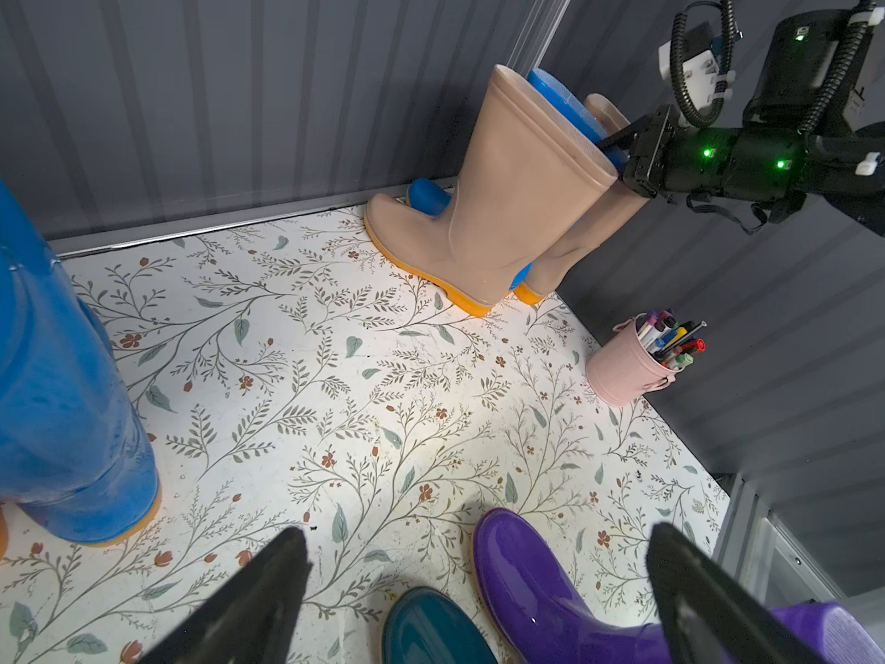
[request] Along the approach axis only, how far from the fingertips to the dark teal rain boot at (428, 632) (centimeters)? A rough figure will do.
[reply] 10 cm
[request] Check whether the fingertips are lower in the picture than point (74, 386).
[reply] yes
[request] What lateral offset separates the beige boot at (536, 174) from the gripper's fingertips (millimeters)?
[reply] 67 mm to the right
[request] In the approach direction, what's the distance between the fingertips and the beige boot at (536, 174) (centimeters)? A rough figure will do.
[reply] 37 cm
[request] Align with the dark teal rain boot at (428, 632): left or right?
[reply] left
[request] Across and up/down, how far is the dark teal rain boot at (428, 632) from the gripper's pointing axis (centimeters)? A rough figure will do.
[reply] 4 cm to the left, 25 cm down
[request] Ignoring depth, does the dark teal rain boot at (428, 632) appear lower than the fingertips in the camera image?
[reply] yes
